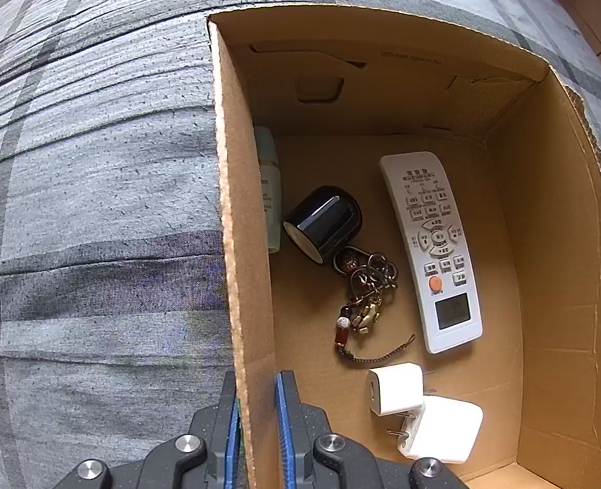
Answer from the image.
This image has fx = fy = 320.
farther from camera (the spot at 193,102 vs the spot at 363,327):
the spot at 193,102
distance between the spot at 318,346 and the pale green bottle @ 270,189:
4.0 inches
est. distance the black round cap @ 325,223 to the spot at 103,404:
7.6 inches
